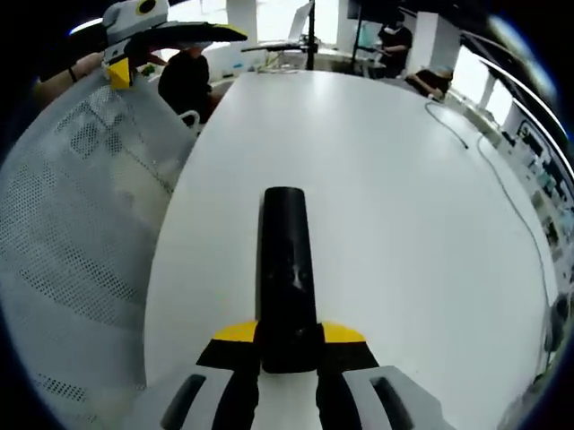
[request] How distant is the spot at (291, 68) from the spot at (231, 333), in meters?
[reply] 0.760 meters
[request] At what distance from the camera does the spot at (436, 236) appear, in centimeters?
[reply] 16.1 centimeters
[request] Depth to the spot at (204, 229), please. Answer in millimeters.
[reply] 164 millimeters
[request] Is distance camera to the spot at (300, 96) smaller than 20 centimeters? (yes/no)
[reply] no
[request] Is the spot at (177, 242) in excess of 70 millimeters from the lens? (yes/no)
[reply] yes
